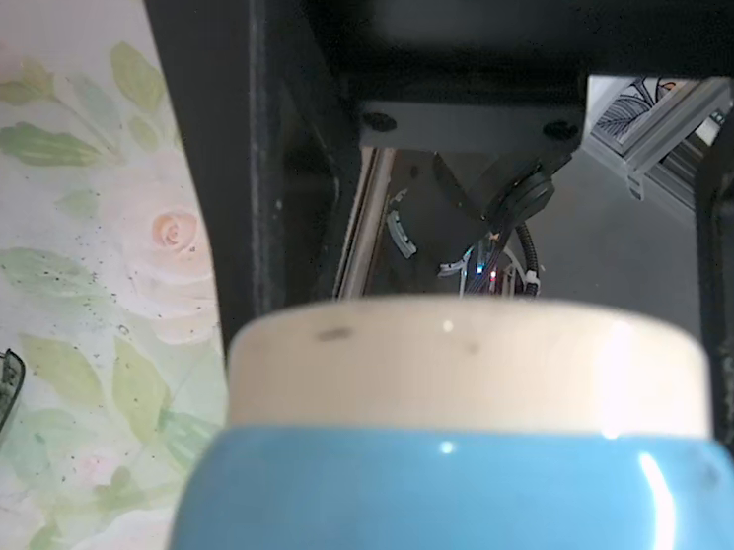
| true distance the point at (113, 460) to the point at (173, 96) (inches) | 10.8 |
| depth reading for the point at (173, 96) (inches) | 4.1 |
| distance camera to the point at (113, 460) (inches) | 13.3 |
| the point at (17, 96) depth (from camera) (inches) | 16.7 |
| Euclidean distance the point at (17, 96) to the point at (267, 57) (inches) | 14.7 |
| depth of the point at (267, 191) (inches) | 4.1 |
